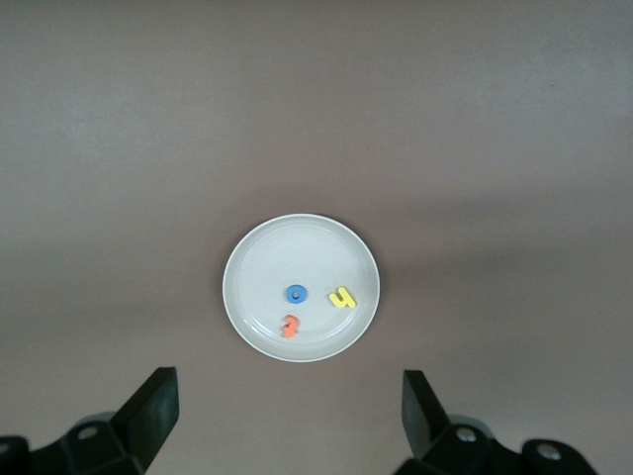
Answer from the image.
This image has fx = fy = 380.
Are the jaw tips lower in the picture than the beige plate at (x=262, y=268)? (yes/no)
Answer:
yes
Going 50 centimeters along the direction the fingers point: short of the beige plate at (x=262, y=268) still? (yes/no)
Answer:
no
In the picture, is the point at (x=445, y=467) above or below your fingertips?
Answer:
below
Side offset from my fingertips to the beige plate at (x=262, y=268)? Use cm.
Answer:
left 6 centimeters
